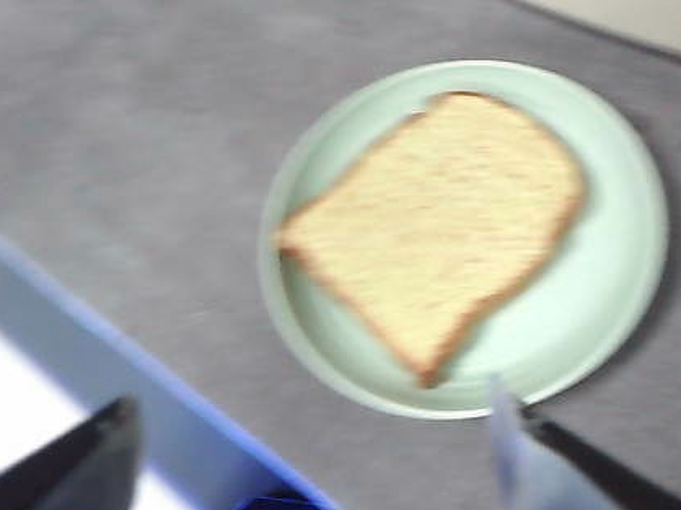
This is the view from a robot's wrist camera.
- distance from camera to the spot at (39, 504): 0.087 metres
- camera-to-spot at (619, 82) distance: 0.400 metres
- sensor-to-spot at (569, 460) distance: 0.104 metres
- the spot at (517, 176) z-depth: 0.373 metres
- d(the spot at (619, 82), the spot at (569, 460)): 0.340 metres
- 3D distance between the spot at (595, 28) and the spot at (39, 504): 0.389 metres
